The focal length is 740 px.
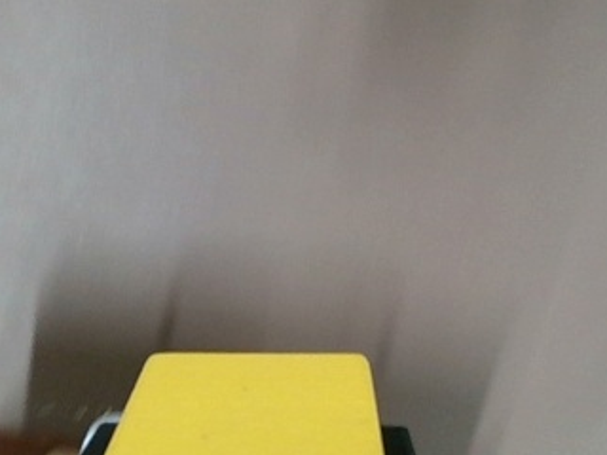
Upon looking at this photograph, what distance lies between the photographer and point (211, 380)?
15.9 centimetres

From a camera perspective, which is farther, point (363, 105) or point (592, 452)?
point (592, 452)

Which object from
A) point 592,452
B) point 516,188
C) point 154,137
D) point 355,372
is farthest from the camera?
point 592,452

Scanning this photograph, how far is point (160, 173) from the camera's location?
517 millimetres

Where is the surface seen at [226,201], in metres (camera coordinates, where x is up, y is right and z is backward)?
(0.019, -0.055, -0.529)

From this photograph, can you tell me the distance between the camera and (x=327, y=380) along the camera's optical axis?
0.516 ft

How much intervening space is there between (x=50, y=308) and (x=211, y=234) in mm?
131

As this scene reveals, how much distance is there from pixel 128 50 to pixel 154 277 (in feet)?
0.542

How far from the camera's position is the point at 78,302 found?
1.778 feet

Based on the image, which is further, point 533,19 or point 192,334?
point 192,334

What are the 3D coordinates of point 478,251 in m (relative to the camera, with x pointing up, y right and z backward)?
(-0.018, 0.134, -0.563)

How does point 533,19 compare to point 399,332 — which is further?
point 399,332

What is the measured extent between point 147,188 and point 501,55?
0.880ft

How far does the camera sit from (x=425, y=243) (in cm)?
55.6

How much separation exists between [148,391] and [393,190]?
40.2 centimetres

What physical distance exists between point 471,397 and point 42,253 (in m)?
0.355

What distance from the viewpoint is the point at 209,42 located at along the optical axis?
0.491m

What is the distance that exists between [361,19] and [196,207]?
175mm

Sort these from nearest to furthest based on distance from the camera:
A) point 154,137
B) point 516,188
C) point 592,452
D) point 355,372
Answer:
point 355,372
point 154,137
point 516,188
point 592,452

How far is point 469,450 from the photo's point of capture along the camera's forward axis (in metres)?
0.622

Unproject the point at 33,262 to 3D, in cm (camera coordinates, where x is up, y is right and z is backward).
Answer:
(-2.5, -19.4, -52.8)

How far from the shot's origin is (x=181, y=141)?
51.1cm

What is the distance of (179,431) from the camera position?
0.142m
